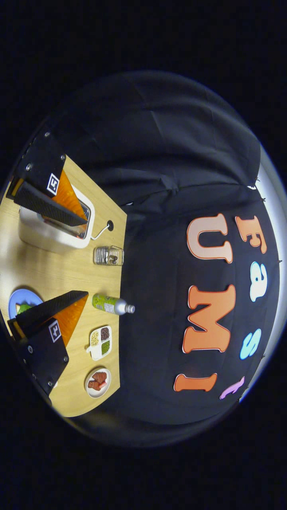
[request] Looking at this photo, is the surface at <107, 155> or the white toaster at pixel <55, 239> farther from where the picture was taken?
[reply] The surface at <107, 155>.
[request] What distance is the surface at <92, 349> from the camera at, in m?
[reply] About 0.432 m.
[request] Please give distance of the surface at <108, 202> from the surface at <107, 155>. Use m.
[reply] About 0.369 m.
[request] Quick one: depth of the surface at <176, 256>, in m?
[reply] About 0.736 m.
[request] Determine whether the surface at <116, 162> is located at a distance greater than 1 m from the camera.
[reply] No.
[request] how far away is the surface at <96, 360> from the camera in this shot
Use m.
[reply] About 0.454 m.
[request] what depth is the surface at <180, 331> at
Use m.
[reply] About 0.582 m.
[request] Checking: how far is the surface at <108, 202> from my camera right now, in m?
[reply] About 0.615 m.
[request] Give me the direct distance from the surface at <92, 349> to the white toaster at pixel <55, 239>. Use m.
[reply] About 0.495 m.
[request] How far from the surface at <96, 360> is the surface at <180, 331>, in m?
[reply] About 0.513 m.
